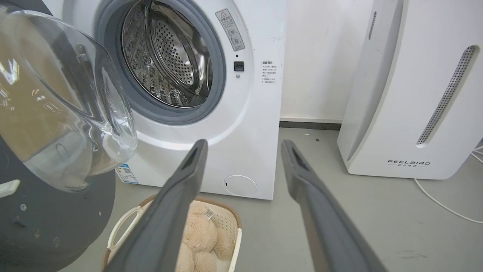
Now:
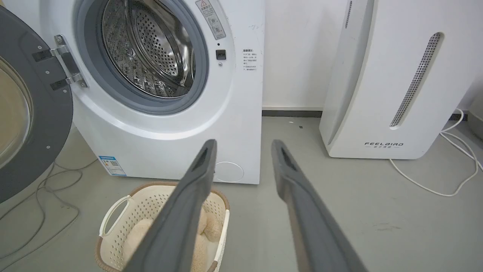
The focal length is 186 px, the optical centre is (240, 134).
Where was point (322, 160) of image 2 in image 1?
[341, 177]
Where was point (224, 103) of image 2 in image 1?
[240, 115]
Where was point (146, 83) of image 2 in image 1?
[162, 91]
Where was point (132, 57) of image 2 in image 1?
[149, 66]
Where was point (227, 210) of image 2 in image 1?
[239, 229]
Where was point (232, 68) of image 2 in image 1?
[250, 80]
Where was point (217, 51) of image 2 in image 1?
[235, 63]
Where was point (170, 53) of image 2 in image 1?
[187, 62]
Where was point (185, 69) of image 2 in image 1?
[201, 78]
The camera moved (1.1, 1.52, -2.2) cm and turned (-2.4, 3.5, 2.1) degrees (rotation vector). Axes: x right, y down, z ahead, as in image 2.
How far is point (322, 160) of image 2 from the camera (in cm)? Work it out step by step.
Same point in image 1: (341, 177)
Lens distortion: small
With the camera's turn undone = (341, 177) rotated by (2.4, -3.5, -2.1) degrees = (327, 164)
Shift in x = 327 − 322 = 5 px, too small to triangulate
Depth ≈ 81.2 cm
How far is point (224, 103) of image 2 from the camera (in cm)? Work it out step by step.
Same point in image 1: (240, 115)
Lens distortion: small
With the camera's turn undone = (240, 115) rotated by (2.4, -3.5, -2.1) degrees = (228, 107)
Shift in x = 228 − 224 = 4 px, too small to triangulate
Depth ≈ 50.3 cm
